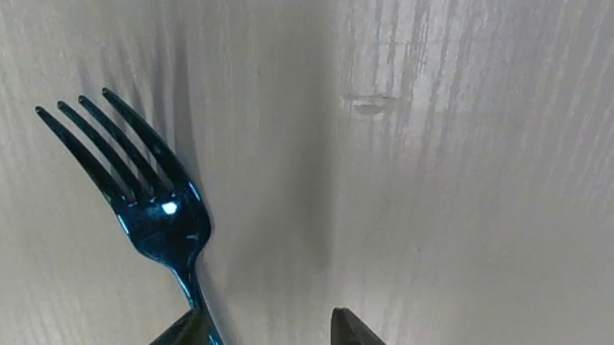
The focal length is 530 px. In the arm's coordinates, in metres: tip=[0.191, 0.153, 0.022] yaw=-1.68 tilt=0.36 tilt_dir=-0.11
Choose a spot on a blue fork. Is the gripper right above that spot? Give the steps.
Blue fork: at (161, 210)
Where the gripper would land: (269, 288)
Offset right in the image ~ -0.029 m
Offset up in the image ~ 0.028 m
Image right, in the arm's axes = (cos(yaw), sin(yaw)) = (cos(-1.68), sin(-1.68)) = (-0.109, -0.994)
Image up, in the arm's axes = (-sin(yaw), cos(yaw)) = (0.994, -0.109)
Move = offset right * image right + offset up * image up = -0.029 * (-0.109, -0.994) + 0.028 * (0.994, -0.109) = (0.031, 0.026) m
Goal = tip + move = (0.191, 0.153) + (0.031, 0.026) = (0.222, 0.179) m
Distance to move = sqrt(0.031**2 + 0.026**2) = 0.040 m
Lined up (within 0.02 m)? 0.040 >= 0.02, so no
